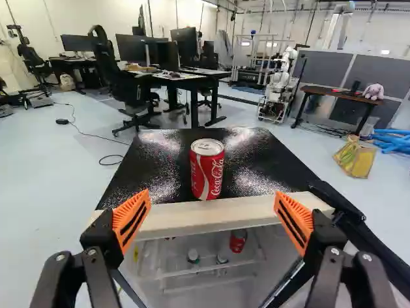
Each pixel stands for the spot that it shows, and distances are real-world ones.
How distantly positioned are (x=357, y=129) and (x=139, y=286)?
328.8 cm

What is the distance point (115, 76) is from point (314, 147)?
2694mm

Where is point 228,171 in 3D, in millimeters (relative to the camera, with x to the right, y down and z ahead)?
(57, 42, 372)

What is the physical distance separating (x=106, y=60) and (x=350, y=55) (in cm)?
345.0

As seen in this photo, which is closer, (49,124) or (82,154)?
(82,154)

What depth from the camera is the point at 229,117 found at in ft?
10.334

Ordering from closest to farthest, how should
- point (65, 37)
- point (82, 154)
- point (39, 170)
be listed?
point (39, 170), point (82, 154), point (65, 37)

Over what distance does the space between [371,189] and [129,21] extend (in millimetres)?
6967

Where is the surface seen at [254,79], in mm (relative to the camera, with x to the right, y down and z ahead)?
(1756, -2633, 5561)

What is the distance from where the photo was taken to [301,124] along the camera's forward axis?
2946 millimetres

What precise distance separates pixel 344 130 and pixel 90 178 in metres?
3.838

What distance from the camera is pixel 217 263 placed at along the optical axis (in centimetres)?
57.1

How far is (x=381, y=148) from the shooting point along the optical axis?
2.161 m

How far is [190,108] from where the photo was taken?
3.528 meters

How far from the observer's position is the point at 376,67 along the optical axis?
2260mm

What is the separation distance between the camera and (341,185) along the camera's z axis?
4.918 feet

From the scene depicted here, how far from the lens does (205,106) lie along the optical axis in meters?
3.656

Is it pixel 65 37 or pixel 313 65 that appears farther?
pixel 65 37

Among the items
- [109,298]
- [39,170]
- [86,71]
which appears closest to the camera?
[109,298]

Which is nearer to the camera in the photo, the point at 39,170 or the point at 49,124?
the point at 39,170

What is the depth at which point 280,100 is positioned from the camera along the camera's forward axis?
2742mm

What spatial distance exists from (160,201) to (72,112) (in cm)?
373.3

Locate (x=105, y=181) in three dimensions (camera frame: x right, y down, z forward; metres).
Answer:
(-0.919, 0.259, 1.464)
